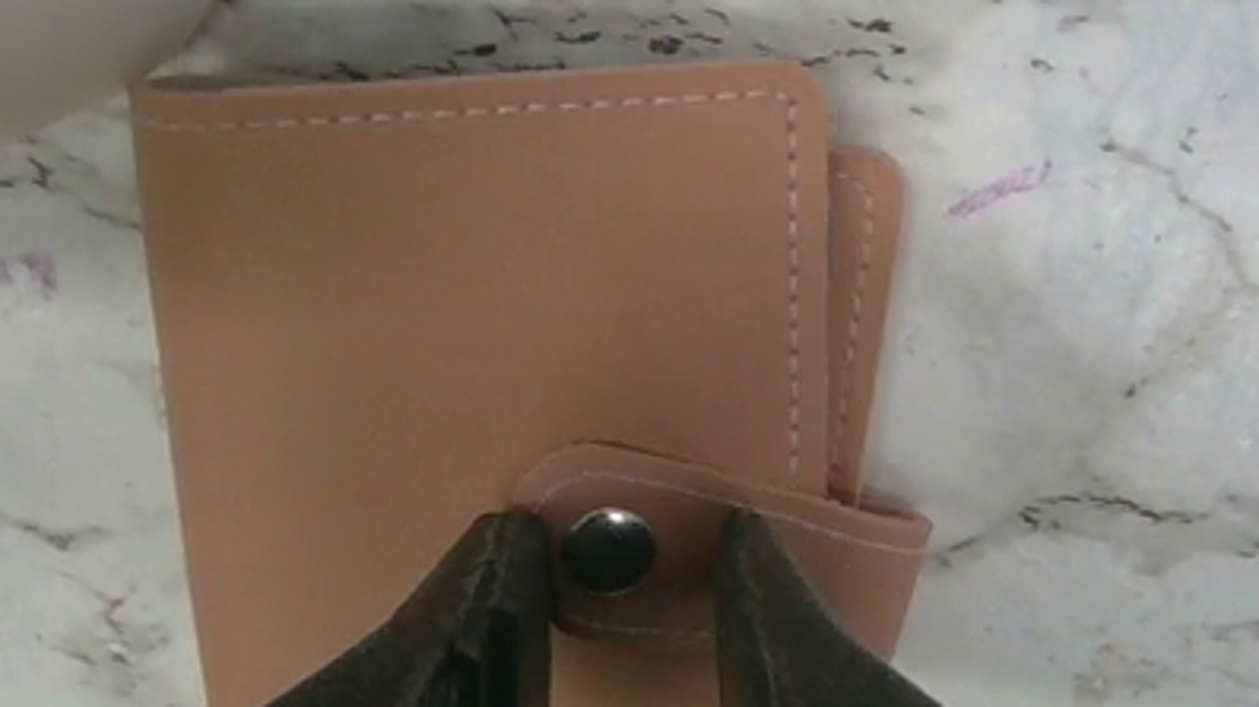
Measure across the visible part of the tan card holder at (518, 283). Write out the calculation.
Real span: about 7.6 cm
Edges: (183, 513), (860, 467)
Span in the image = sqrt((860 - 183)^2 + (513 - 467)^2) = 679 px
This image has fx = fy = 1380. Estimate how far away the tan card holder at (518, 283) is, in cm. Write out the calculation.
Depth = focal length * real span / span in the image = 1380 * 7.6 / 679 = 15.4 cm
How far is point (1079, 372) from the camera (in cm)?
15.0
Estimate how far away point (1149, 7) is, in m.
0.14
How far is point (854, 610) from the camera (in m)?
0.16
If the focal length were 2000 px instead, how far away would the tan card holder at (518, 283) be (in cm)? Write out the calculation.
Depth = focal length * real span / span in the image = 2000 * 7.6 / 679 = 22.4 cm
